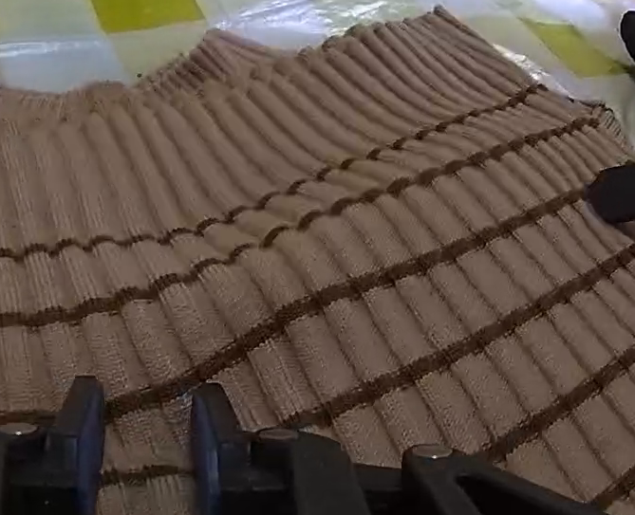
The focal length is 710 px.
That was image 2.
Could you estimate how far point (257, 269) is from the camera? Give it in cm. ~18.3 cm
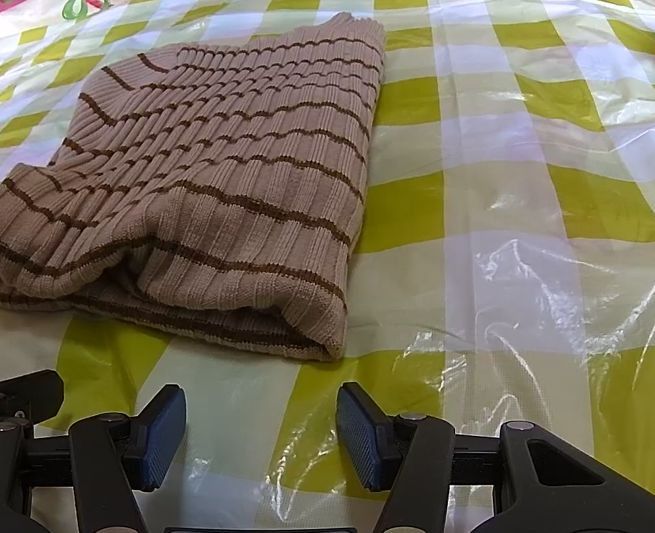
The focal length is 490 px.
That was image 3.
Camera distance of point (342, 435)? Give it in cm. ~15.0 cm
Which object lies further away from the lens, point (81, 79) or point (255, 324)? point (81, 79)
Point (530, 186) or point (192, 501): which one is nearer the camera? point (192, 501)
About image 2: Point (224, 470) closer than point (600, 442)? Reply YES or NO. YES
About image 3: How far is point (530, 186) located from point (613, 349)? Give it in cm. ~9.4 cm
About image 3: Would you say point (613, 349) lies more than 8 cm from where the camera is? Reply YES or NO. YES
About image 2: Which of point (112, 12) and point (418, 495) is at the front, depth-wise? point (418, 495)
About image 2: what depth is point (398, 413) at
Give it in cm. ~15.4 cm
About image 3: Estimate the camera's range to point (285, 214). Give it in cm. ~19.0 cm
